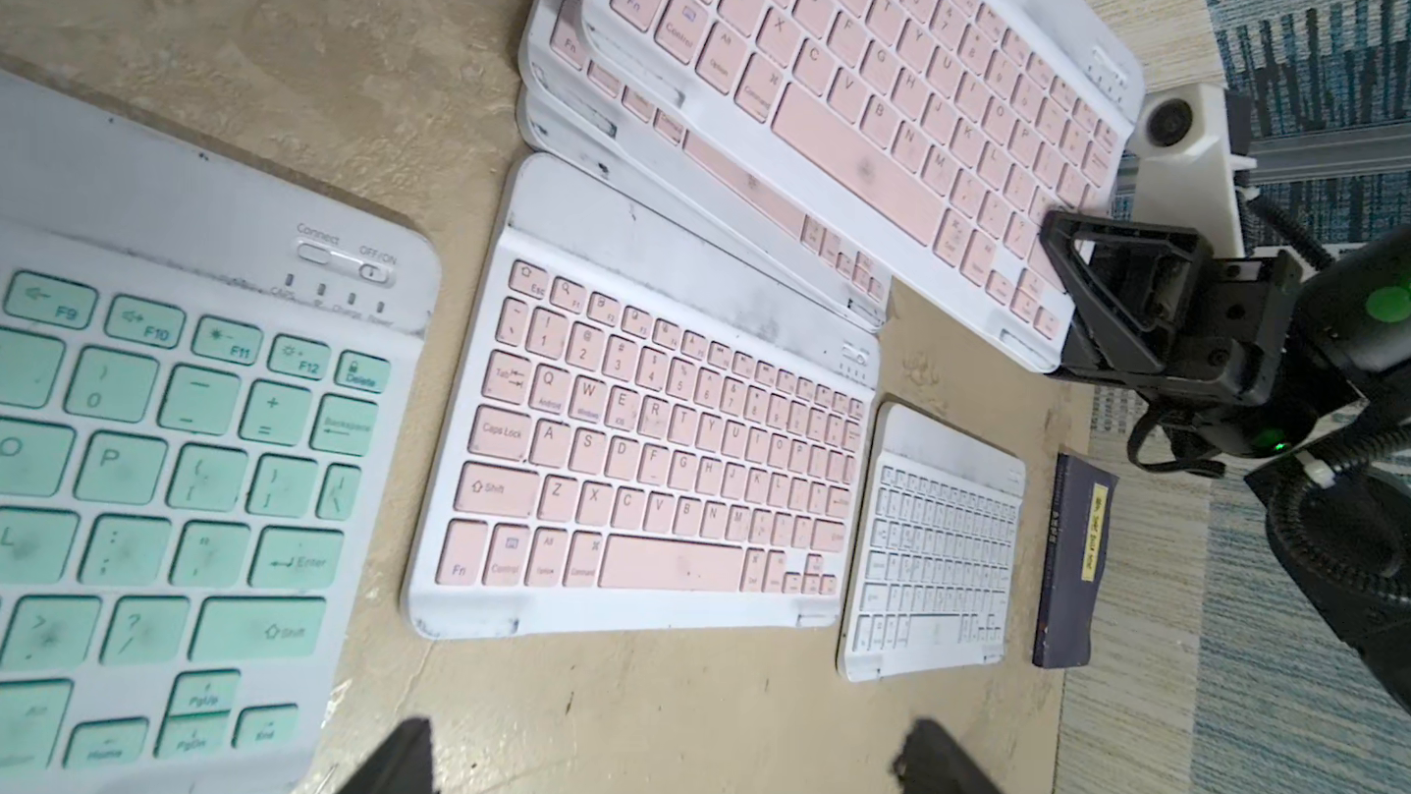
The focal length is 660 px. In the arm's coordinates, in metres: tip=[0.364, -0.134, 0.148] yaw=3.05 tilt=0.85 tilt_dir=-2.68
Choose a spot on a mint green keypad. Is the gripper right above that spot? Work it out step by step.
Mint green keypad: at (116, 377)
Where the gripper would land: (371, 498)
Error right in the picture ≈ -0.053 m
Error up in the picture ≈ 0.036 m
Picture right, in the arm's axes = (cos(yaw), sin(yaw)) = (cos(3.05), sin(3.05)) = (-0.996, 0.091)
Picture up, in the arm's axes = (-sin(yaw), cos(yaw)) = (-0.091, -0.996)
Move = error right · picture right + error up · picture up = -0.053 · (-0.996, 0.091) + 0.036 · (-0.091, -0.996) = (0.050, -0.041) m
Target = tip + move = (0.364, -0.134) + (0.050, -0.041) = (0.414, -0.175) m
Distance to move = √(0.050² + (-0.041)²) = 0.065 m
Lined up (within 0.02 m)? 0.065 ≥ 0.02, so no
